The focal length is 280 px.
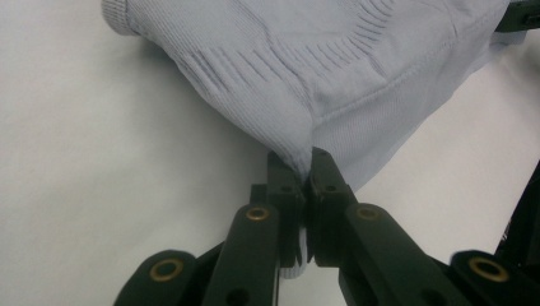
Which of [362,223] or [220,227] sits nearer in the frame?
[362,223]

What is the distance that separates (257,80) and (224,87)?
12mm

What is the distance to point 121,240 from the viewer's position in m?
0.107

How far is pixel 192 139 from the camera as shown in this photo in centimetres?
12.9

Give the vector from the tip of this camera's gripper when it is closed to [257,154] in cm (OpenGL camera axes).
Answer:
(-1.5, 0.7, -1.7)

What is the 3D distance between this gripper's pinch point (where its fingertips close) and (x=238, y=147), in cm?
3.5

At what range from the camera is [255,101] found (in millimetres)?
92

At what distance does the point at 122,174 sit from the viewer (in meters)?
0.114

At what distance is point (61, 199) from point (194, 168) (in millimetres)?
50

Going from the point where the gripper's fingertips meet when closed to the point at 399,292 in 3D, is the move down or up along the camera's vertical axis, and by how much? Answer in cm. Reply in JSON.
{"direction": "down", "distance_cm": 1.7}

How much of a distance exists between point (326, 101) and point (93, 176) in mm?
101

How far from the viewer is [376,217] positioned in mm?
70

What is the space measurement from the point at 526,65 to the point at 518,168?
0.134m

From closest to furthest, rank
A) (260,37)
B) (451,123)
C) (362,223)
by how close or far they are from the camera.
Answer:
1. (362,223)
2. (260,37)
3. (451,123)

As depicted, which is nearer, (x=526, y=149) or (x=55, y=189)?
(x=55, y=189)

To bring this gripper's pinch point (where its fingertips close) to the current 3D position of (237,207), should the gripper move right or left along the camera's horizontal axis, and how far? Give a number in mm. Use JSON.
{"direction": "left", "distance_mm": 25}

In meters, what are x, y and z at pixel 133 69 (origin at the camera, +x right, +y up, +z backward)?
(-0.063, 0.039, -0.127)

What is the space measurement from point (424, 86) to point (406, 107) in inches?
1.02

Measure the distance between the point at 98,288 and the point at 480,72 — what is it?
323 millimetres

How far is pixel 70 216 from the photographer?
0.337 feet

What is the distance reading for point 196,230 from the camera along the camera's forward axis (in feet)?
0.392

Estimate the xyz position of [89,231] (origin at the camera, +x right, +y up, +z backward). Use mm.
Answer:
(-68, -30, -104)

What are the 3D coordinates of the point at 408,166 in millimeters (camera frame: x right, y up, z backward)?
(91, -9, -182)

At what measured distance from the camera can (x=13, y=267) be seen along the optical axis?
0.305ft

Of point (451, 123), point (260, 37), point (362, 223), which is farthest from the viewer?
point (451, 123)

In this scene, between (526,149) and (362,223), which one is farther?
(526,149)

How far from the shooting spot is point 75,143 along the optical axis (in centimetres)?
11.0
